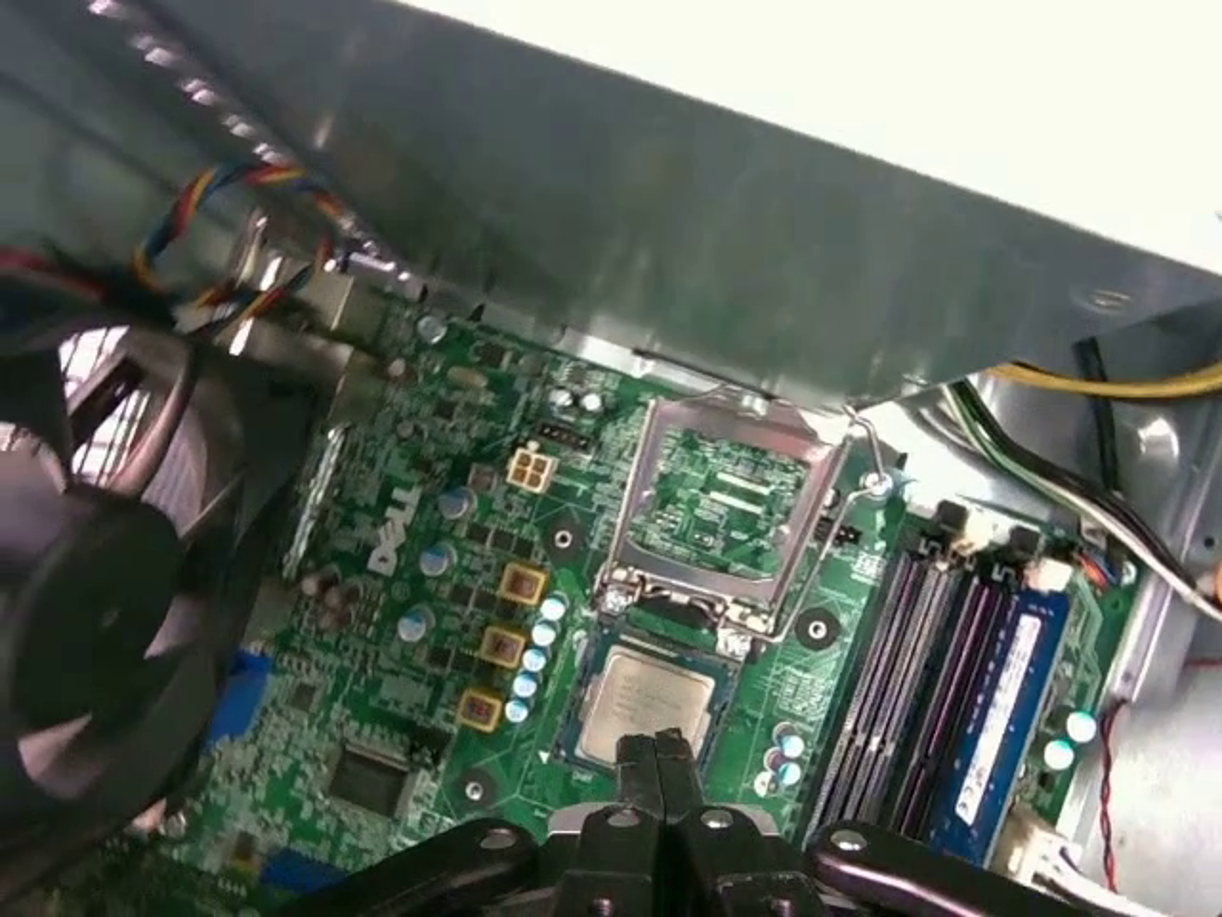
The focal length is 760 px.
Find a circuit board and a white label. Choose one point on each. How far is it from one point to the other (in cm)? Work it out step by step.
Circuit board: pixel (440, 677), depth ≈ 21.3 cm
White label: pixel (1012, 679), depth ≈ 18.7 cm
Gap across the image ≈ 14.9 cm
Depth gap = 21.3 - 18.7 = 2.6 cm
Total distance = √(gap across the image² + depth gap²) = √(14.9² + 2.6²) = 15.1 cm
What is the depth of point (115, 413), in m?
0.142
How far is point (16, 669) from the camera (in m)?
0.103
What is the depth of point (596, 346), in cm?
22.1
